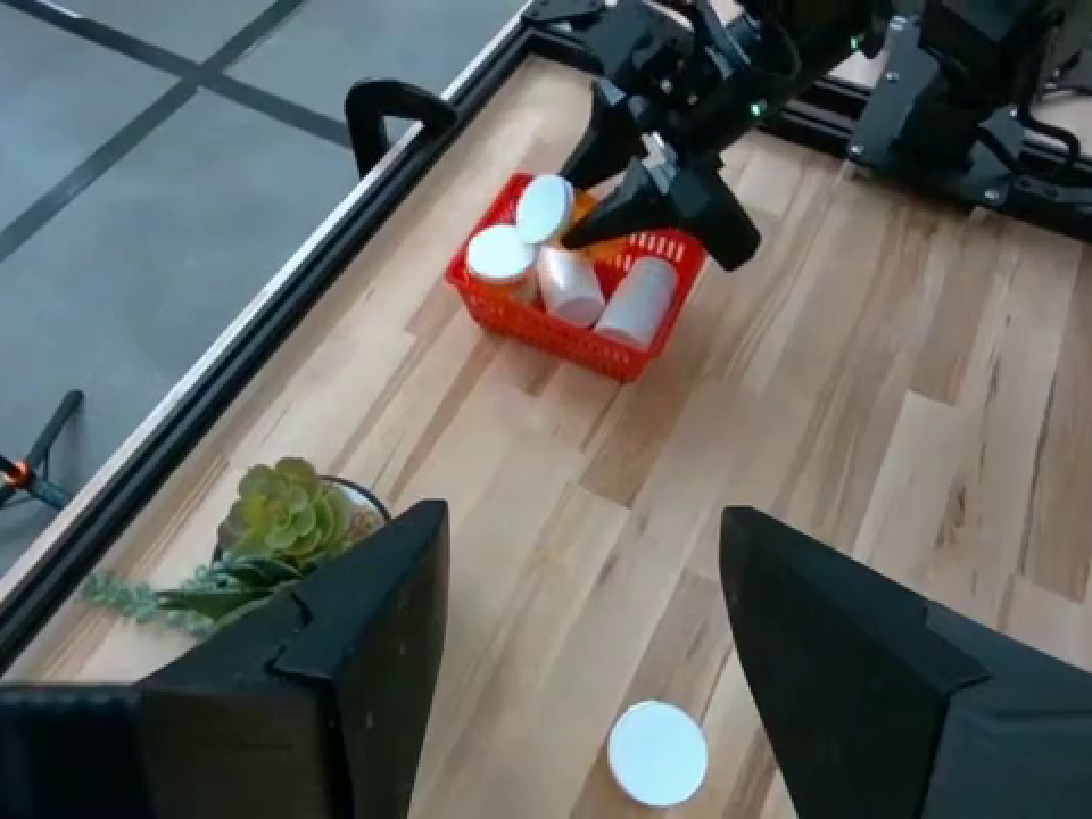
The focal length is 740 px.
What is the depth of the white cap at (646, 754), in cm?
34.0
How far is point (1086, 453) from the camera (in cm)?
48.7
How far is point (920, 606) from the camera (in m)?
0.07
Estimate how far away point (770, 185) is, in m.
0.61
